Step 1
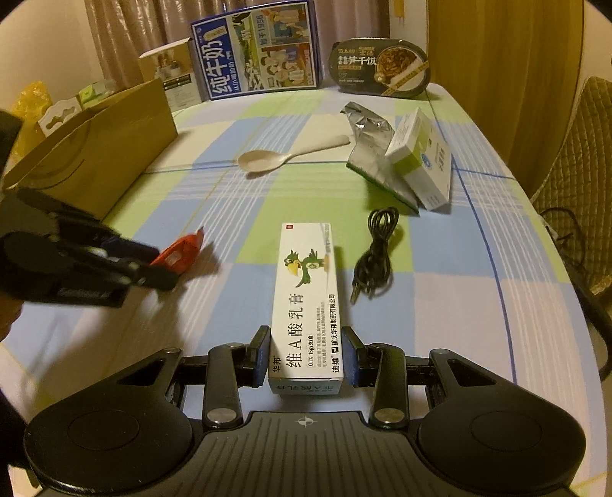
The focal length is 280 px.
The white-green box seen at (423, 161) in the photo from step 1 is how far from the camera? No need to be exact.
24 centimeters

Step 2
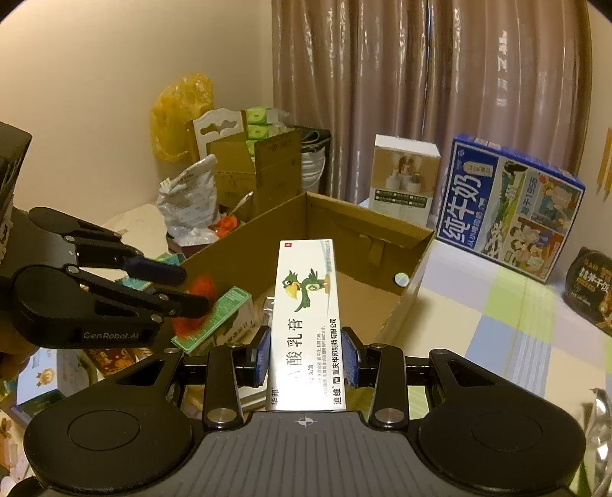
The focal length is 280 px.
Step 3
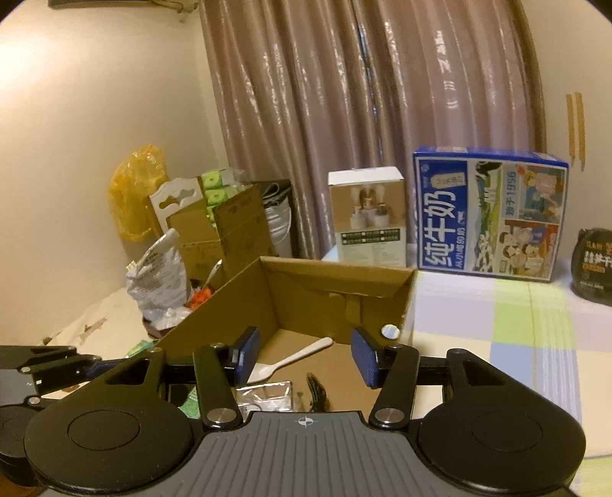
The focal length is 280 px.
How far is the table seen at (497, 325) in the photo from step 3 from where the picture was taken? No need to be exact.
35 centimeters

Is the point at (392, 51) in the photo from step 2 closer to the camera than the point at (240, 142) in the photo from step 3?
yep

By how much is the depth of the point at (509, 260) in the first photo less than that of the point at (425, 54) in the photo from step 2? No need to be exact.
80 centimeters

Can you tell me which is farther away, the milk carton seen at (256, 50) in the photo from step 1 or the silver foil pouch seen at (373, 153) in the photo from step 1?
the milk carton

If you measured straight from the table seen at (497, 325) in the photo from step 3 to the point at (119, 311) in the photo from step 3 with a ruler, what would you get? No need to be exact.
141 centimeters

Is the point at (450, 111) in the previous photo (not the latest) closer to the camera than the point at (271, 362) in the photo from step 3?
nope

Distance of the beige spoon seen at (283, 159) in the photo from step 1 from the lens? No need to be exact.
36 centimeters

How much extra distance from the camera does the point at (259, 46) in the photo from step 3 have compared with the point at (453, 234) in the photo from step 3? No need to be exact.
81 centimeters

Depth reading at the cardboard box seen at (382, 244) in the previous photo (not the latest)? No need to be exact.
40 centimeters

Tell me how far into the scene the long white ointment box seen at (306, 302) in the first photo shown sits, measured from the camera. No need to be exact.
15 centimeters

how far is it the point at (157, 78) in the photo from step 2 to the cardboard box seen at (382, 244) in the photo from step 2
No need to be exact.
153 centimeters

